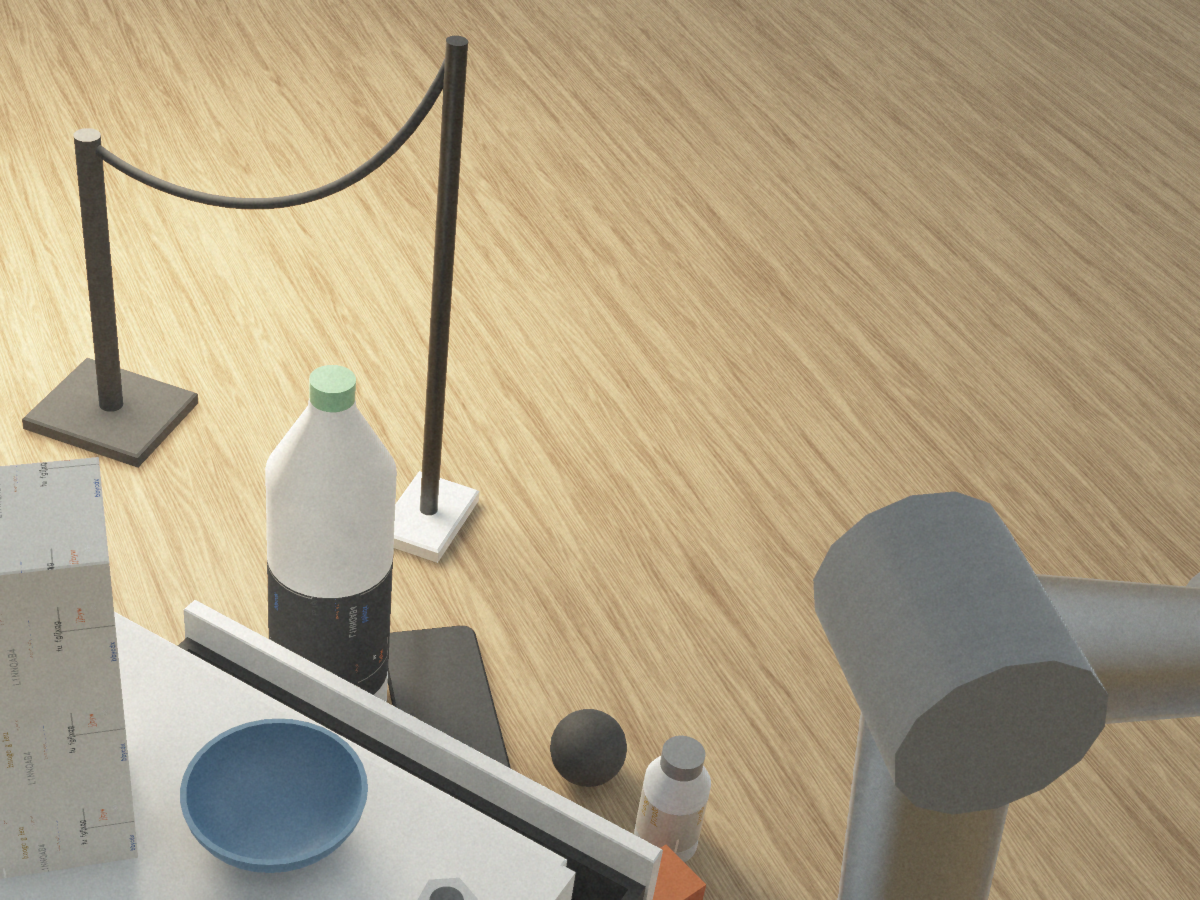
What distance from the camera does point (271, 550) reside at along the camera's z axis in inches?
47.14

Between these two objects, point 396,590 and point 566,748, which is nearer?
point 566,748

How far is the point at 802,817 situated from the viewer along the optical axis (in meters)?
1.292

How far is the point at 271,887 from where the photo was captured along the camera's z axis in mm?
840

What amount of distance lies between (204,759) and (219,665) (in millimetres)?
328

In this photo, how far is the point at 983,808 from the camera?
0.563m

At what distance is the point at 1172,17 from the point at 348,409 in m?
1.755

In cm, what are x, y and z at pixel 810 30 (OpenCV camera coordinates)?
(27.9, -55.6, 231.4)

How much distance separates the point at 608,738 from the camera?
49.69 inches

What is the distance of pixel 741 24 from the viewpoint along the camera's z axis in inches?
90.75

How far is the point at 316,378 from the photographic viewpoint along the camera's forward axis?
3.705ft

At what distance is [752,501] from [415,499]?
0.302 meters

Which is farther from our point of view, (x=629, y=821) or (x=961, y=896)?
(x=629, y=821)

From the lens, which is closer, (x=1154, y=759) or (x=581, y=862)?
(x=581, y=862)

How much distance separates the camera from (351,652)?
1.237 metres

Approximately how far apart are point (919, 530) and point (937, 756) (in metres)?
0.073

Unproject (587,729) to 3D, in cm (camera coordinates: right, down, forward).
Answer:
(-0.9, 20.2, 126.1)

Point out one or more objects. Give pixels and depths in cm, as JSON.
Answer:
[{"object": "bowl", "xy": [273, 794], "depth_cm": 87.7}, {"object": "bottle", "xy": [332, 536], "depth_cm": 116.0}]
